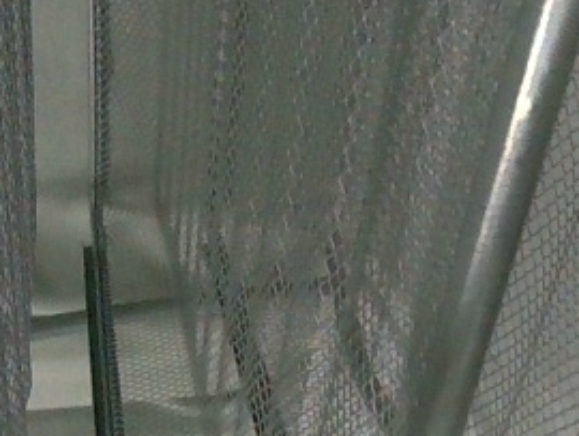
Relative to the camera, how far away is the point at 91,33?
39.7 centimetres

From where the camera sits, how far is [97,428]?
1.055 feet

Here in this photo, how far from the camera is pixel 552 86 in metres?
0.089

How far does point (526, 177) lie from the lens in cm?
9.2

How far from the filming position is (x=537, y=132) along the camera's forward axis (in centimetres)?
9.0

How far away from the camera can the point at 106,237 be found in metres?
0.423

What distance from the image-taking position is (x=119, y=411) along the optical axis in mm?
330

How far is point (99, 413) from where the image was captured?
0.328m
